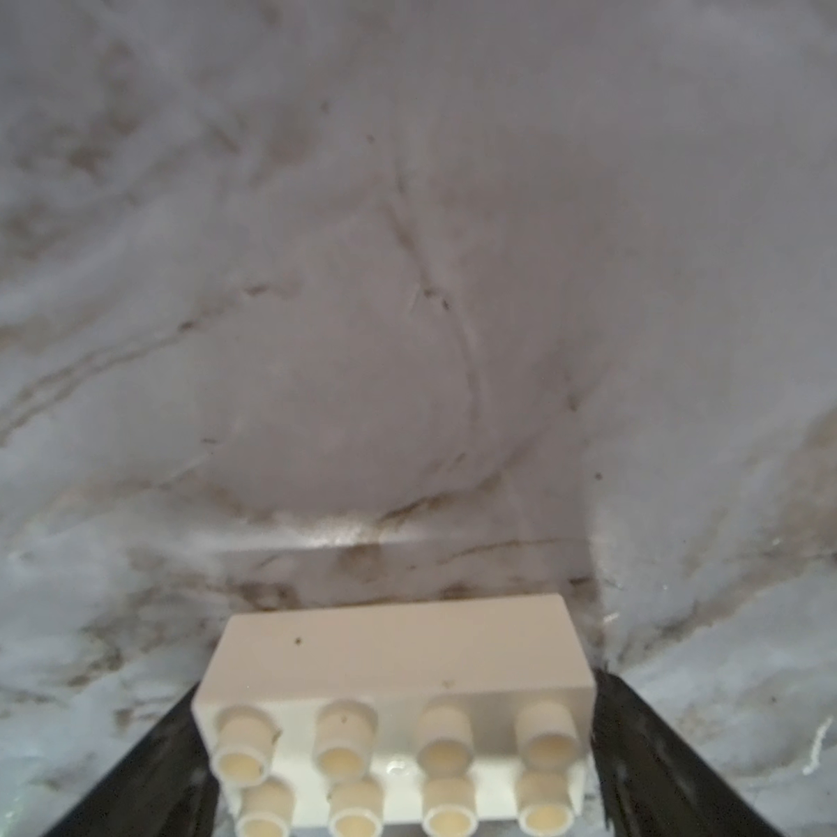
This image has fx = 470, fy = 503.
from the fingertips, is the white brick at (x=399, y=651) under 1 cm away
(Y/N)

N.

